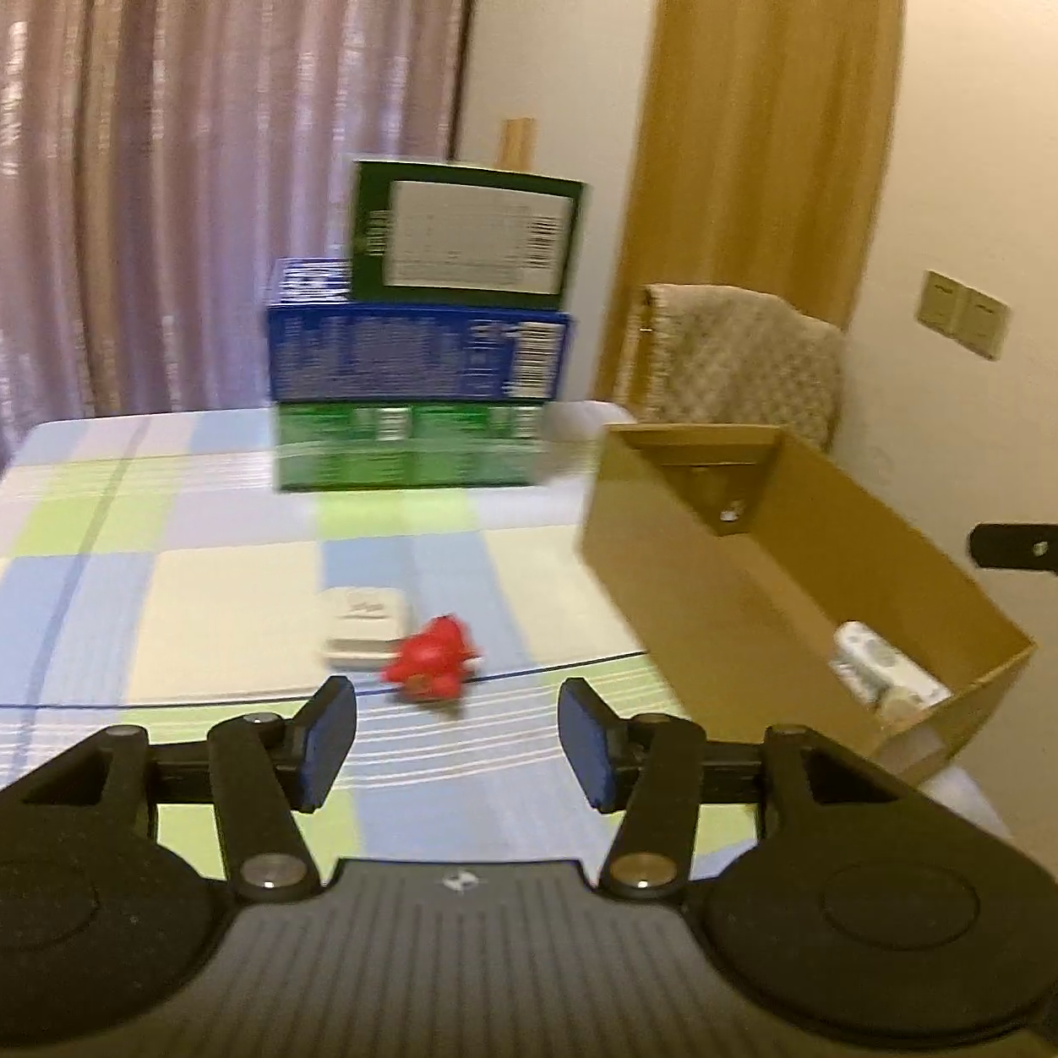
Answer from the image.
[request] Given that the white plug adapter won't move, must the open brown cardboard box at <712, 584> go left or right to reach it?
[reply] left
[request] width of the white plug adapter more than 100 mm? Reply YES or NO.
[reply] NO
